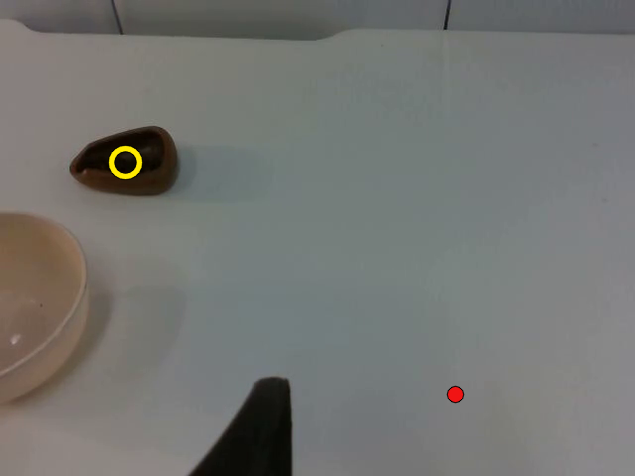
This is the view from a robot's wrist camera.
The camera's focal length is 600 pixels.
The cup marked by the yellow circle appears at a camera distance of 55.2 cm.
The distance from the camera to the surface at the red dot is 41.2 cm.
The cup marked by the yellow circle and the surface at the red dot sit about 35.1 cm from each other.
